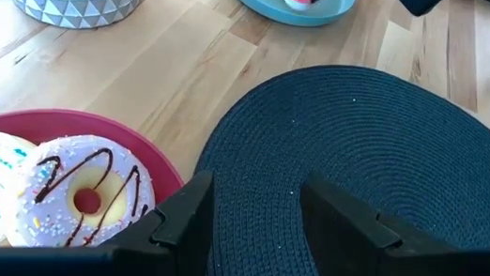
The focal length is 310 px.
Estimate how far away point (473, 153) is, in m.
0.32
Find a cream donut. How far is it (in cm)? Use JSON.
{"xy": [75, 163], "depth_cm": 17.6}
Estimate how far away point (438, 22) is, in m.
0.46
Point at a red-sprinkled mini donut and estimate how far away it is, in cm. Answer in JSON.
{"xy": [298, 0], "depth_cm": 35.8}
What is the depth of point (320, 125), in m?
0.29
